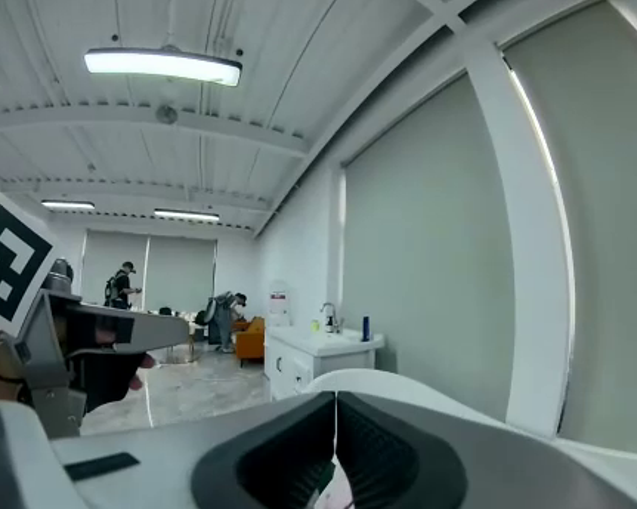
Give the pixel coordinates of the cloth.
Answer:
(333, 497)

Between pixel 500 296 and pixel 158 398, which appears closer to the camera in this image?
pixel 500 296

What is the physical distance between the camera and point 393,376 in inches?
42.51

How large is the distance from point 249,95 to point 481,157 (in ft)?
6.633

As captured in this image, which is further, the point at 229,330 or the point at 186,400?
the point at 229,330

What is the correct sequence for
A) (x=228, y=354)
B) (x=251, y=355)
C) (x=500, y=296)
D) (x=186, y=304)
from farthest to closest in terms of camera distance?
(x=186, y=304)
(x=228, y=354)
(x=251, y=355)
(x=500, y=296)

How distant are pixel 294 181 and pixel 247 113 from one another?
3.771ft

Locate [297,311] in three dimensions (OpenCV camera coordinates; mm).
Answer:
(-261, 701, 2702)

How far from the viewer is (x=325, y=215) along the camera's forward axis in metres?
2.340

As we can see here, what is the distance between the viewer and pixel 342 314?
2075 mm

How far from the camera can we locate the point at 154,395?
1763 millimetres

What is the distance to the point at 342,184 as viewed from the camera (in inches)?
93.99

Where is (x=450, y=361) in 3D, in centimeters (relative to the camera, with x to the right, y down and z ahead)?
(72.3, 57.7, 102.3)

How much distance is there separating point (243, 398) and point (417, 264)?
208.7 centimetres

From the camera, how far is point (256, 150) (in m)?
2.734

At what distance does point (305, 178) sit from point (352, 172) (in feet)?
3.251

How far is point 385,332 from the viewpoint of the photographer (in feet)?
5.016

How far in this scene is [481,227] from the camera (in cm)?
100.8
